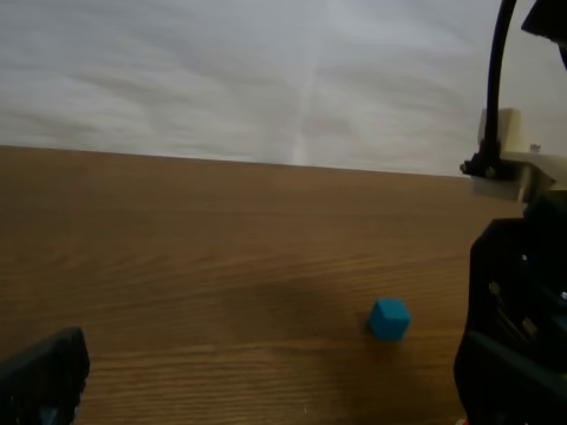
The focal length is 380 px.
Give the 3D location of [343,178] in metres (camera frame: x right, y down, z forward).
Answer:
(0.104, -0.059, 0.675)

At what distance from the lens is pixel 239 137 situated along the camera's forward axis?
24.71 inches

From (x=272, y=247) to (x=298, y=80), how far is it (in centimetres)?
29.5

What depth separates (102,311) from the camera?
0.317m

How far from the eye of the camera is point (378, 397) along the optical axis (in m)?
0.301

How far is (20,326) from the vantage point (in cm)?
28.6

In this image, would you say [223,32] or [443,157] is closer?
[223,32]

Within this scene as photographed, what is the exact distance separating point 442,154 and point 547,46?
0.244m

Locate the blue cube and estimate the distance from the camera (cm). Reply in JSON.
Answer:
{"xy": [389, 319], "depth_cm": 34.9}

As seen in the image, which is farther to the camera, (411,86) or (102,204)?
(411,86)

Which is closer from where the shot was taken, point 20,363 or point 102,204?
point 20,363

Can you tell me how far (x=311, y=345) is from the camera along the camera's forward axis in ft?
1.091

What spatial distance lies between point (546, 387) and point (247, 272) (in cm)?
34.3

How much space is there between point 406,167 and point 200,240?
1.571 ft

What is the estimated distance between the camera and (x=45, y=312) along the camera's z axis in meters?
0.303

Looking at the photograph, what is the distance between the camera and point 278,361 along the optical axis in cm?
31.0

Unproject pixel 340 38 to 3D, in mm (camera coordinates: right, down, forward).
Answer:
(87, -266, 587)

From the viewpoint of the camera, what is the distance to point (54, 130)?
0.540 meters
